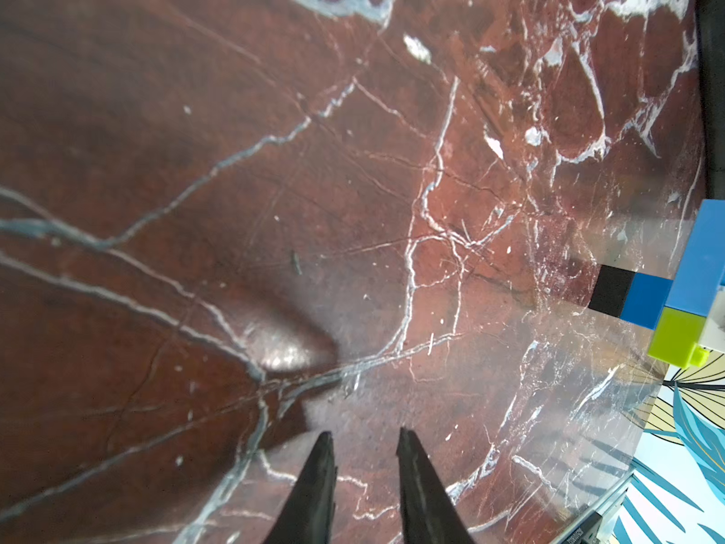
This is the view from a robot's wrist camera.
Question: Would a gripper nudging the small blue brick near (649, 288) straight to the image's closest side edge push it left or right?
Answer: Right

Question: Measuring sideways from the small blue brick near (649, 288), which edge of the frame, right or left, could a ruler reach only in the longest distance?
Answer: Left

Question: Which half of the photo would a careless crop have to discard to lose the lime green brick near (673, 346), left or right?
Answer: Right

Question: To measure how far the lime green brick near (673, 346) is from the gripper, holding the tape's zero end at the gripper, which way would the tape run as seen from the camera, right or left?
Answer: Right

